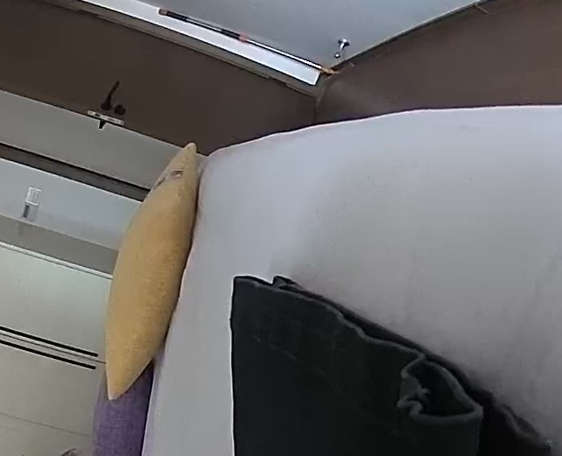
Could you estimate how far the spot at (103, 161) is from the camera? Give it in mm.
3264mm
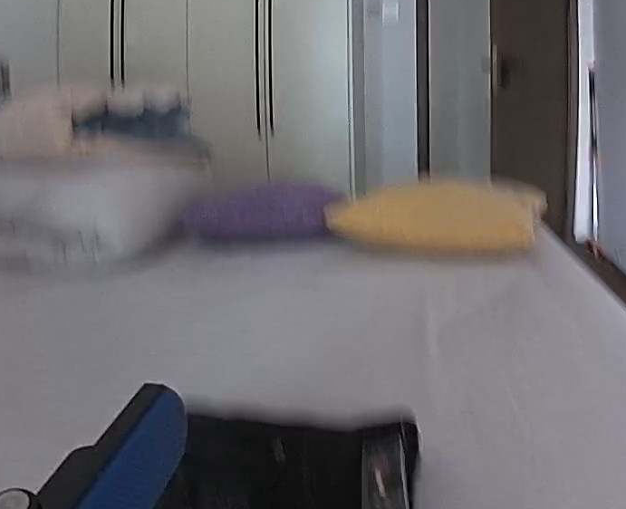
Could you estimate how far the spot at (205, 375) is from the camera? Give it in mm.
768mm
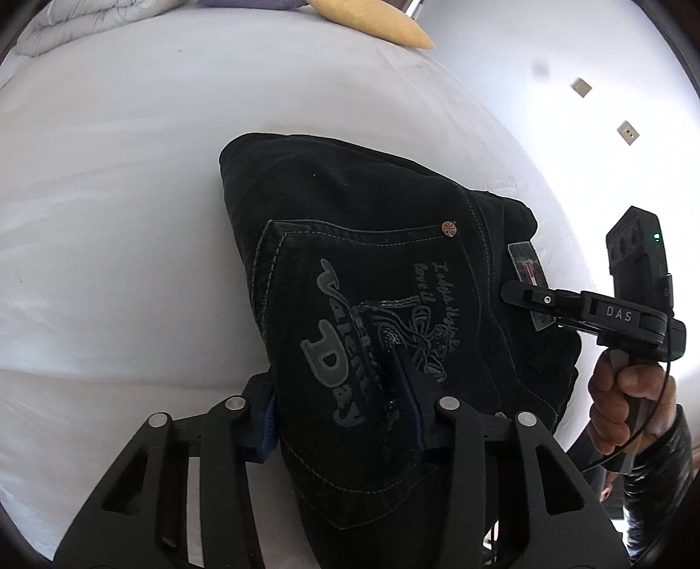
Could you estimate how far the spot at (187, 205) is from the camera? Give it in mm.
182mm
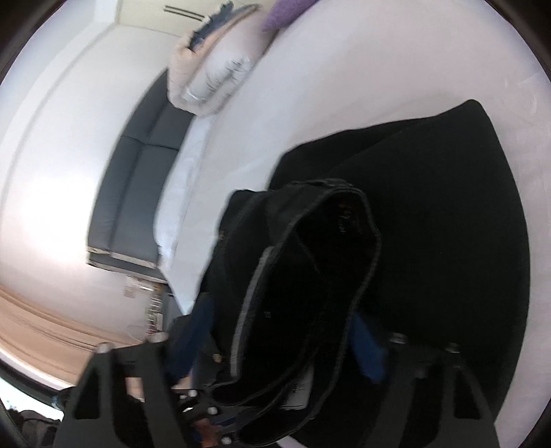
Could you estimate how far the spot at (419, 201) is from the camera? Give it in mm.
85mm
